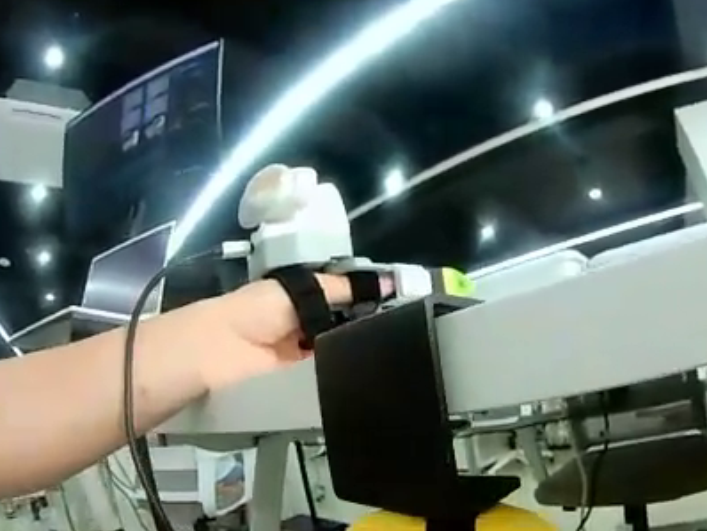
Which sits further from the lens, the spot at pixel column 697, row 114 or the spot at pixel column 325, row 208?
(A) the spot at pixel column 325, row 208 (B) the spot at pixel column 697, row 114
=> (B)
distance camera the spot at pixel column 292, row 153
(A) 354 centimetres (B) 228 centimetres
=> (A)
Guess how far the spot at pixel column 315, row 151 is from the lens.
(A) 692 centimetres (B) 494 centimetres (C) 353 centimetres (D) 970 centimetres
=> (C)
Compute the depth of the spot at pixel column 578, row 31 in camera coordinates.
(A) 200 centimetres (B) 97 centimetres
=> (A)
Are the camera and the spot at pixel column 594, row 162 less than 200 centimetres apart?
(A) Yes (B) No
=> (B)
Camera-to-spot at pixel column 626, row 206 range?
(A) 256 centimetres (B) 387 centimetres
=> (B)
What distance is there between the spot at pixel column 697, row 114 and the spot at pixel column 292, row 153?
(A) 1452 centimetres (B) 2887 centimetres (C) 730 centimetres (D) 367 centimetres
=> (D)
